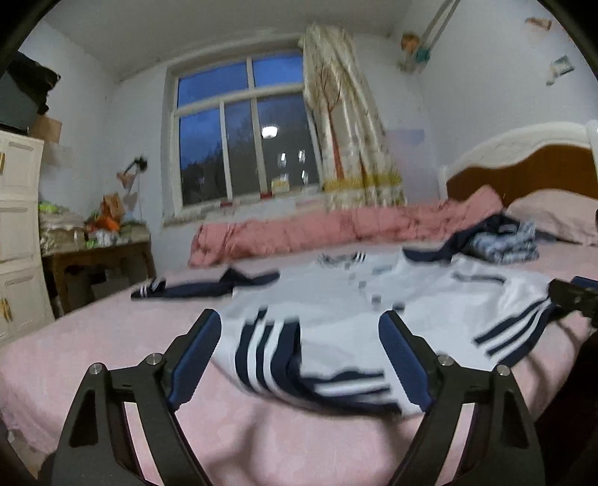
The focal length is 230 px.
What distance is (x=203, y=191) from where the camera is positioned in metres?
1.691

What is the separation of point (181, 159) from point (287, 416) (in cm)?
202.2

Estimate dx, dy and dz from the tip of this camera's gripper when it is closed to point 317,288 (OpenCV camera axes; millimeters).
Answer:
(46, 55, 390)

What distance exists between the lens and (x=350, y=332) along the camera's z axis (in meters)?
0.254

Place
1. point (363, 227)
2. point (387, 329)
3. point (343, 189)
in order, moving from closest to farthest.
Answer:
1. point (387, 329)
2. point (363, 227)
3. point (343, 189)

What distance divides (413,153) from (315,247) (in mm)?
1168

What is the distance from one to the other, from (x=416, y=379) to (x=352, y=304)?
32.4 centimetres

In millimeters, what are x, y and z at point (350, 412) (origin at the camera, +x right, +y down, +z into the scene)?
(41, 126, 141)

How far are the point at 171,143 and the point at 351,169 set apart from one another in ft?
4.972

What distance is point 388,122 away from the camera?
1.525 m

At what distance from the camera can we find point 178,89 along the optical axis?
161.6 centimetres

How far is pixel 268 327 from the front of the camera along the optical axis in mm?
227

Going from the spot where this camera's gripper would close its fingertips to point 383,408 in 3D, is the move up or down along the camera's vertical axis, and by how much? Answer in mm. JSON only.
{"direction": "down", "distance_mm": 76}

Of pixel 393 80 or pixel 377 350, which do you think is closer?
pixel 377 350

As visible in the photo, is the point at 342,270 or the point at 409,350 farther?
the point at 342,270

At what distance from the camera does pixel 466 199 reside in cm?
125.8

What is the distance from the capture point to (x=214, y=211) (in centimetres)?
156.4

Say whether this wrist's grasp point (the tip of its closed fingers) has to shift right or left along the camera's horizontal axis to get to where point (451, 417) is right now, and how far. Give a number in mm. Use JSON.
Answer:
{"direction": "right", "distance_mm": 43}

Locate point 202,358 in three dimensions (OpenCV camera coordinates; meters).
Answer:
(-0.039, 0.045, 0.082)

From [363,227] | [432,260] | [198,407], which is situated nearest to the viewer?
[198,407]

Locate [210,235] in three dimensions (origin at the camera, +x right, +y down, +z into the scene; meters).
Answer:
(-0.451, -0.075, 1.138)

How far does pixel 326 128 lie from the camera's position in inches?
55.67

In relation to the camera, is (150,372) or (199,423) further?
(199,423)

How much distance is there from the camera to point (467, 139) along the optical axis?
3.776 feet

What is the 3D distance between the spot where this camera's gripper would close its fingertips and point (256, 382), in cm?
9.2

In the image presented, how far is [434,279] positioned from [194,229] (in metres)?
1.528

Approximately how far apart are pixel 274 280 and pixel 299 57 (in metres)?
2.165
